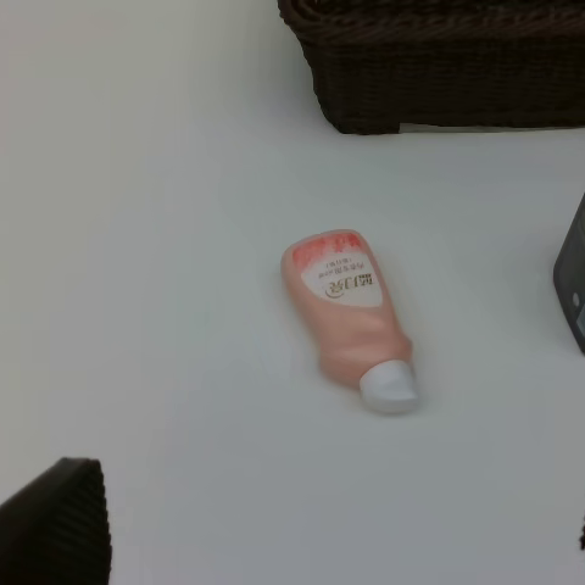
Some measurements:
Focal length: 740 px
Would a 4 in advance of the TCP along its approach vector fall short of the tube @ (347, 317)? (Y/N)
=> Y
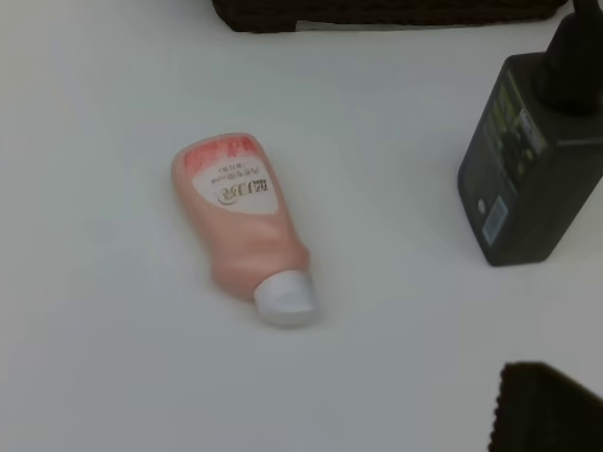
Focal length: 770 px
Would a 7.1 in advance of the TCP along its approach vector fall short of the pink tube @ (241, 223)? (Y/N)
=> Y
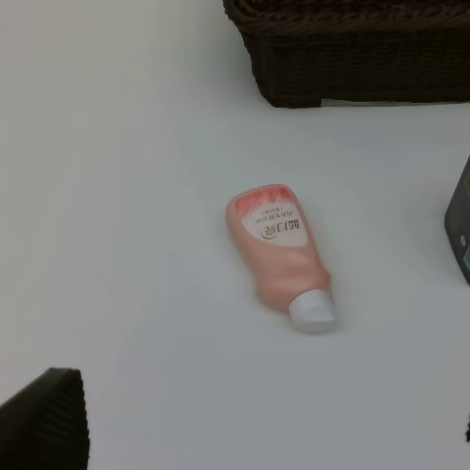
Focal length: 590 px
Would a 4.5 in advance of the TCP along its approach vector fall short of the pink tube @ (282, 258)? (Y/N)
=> Y
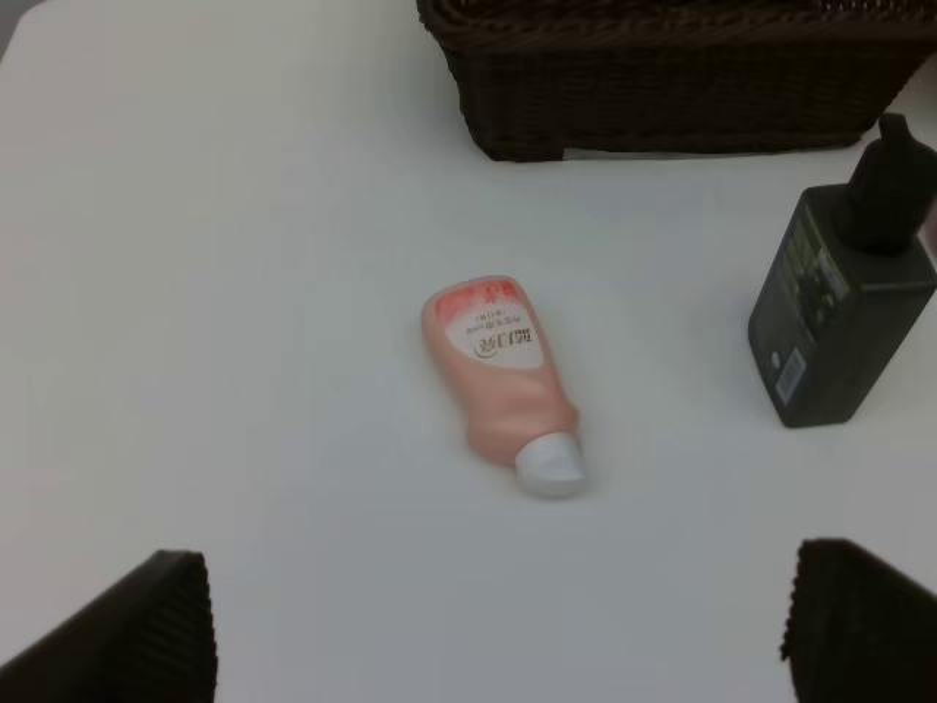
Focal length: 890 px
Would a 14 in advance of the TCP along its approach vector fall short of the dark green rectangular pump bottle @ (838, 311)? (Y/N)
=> N
